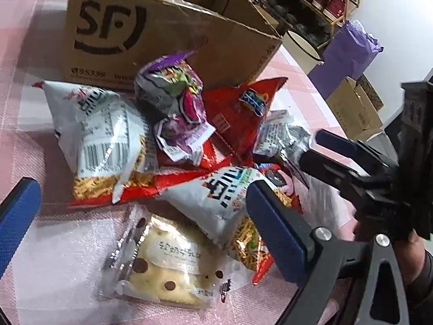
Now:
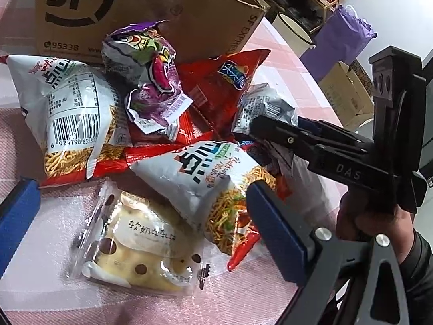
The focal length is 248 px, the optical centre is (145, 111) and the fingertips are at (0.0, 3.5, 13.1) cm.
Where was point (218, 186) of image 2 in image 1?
[243, 210]
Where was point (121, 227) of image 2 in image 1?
[152, 248]
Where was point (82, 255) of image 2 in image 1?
[115, 274]
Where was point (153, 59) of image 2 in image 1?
[184, 92]
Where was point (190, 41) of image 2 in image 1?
[214, 69]
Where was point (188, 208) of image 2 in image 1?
[215, 230]
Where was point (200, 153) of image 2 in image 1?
[225, 180]
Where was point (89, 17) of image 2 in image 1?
[118, 46]
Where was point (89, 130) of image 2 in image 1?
[118, 158]
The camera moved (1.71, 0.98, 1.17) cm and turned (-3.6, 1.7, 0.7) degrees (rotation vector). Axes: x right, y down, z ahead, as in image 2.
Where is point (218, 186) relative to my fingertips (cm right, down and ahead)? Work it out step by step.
In image 1: (243, 210)
Lens distortion: too large to triangulate
Estimated depth ~ 14.0 cm
Right of the camera ~ 4.4 cm
Down from the camera ~ 4.5 cm
From the fingertips = (right, down, depth) - fingertips = (4.4, 4.5, 14.0) - (0.0, 3.5, 13.1) = (4.4, 1.0, 0.9) cm
Between the fingers? maybe
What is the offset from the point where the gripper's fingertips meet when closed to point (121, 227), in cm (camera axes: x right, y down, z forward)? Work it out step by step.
In image 1: (152, 248)
Lens distortion: too large to triangulate
Estimated depth ~ 14.7 cm
Right of the camera ~ -1.5 cm
Down from the camera ~ 7.5 cm
From the fingertips = (right, down, depth) - fingertips = (-1.5, 7.5, 14.7) - (0.0, 3.5, 13.1) = (-1.5, 4.0, 1.6) cm
Between the fingers? no
